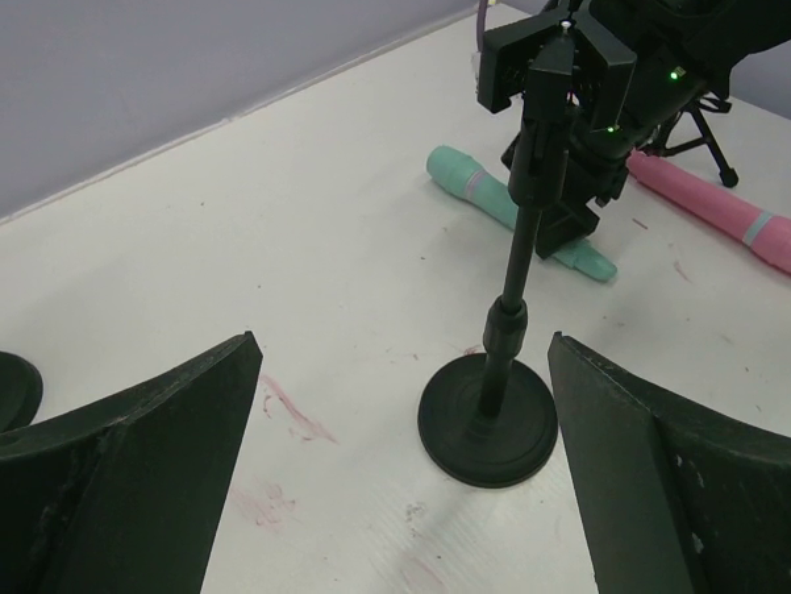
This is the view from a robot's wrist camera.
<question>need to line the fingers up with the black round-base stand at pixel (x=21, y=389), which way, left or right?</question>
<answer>left</answer>
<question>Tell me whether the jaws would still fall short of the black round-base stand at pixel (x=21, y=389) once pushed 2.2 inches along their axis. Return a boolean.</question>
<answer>True</answer>
